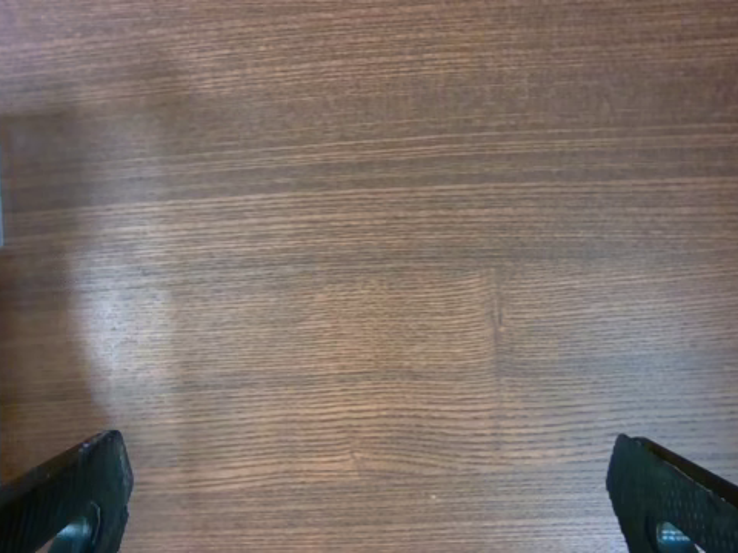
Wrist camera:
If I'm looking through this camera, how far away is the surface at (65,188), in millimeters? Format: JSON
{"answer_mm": 266}
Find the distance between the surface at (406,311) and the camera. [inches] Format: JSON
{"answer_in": 10.1}
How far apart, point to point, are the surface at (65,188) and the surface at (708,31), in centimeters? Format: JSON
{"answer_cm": 35.0}
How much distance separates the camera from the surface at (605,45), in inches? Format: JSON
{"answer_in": 10.1}
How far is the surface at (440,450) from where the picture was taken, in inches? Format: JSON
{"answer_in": 9.9}
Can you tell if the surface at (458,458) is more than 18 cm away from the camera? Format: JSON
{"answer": true}
